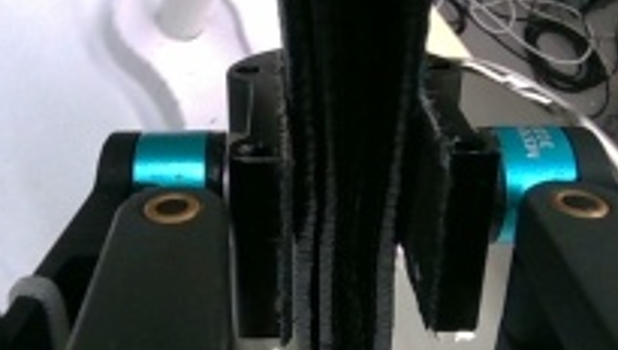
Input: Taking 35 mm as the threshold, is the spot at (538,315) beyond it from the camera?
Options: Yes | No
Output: Yes
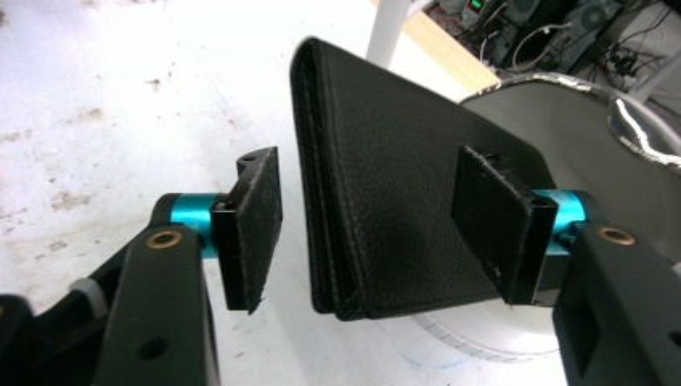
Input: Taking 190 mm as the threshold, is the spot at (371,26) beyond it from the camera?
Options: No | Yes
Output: Yes
